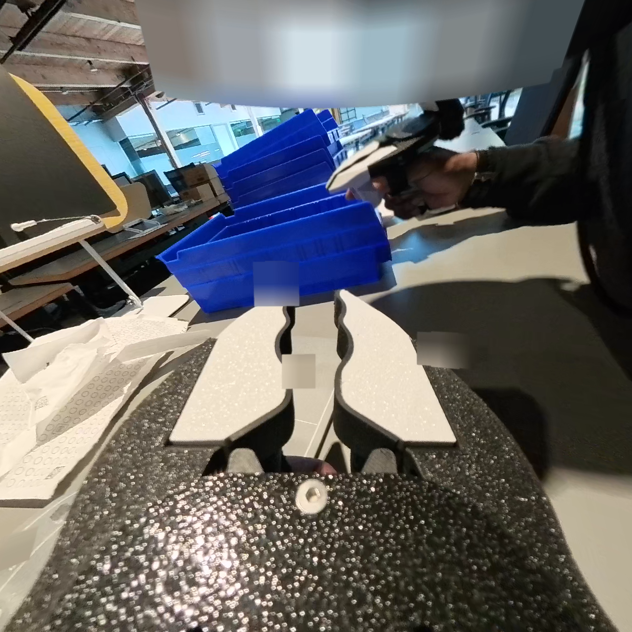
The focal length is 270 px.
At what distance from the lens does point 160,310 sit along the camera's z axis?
0.46m

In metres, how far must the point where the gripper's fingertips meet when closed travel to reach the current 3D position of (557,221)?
0.40

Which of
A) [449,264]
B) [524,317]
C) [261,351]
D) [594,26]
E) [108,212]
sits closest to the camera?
[261,351]

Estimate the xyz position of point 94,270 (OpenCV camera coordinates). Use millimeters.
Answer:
(-1245, -256, 1489)

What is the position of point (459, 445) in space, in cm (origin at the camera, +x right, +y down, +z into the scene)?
(3.3, 3.0, 6.2)

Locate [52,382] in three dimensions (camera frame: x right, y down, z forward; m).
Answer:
(-0.261, 0.066, 0.263)

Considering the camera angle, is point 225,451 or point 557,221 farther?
point 557,221

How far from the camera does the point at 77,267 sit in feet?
4.57

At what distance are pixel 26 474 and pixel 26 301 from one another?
152.8cm

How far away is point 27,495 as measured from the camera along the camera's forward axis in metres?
0.20

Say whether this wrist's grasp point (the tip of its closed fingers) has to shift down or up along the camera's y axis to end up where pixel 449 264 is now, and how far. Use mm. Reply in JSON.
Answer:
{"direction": "up", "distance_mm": 54}

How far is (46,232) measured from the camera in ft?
1.28

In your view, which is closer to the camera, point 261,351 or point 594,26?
point 261,351

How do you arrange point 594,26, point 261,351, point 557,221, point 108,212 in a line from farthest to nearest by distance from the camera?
1. point 108,212
2. point 557,221
3. point 594,26
4. point 261,351

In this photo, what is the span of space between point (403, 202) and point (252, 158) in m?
0.43

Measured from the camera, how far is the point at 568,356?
18.7 centimetres

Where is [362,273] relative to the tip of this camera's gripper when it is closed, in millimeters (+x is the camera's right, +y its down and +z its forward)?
(60, -44, 193)

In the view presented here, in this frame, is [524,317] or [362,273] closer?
[524,317]

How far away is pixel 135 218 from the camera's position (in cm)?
174.4

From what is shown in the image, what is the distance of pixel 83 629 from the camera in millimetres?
36

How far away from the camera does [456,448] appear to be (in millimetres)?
61

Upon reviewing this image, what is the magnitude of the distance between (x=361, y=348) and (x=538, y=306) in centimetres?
23.2

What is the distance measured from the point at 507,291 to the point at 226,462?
29.3cm

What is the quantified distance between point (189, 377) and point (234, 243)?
271mm

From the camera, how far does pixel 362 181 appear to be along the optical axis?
1.094 ft

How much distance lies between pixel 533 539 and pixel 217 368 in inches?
3.17

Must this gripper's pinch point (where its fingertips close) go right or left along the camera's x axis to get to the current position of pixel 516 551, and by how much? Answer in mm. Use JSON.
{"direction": "right", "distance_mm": 33}
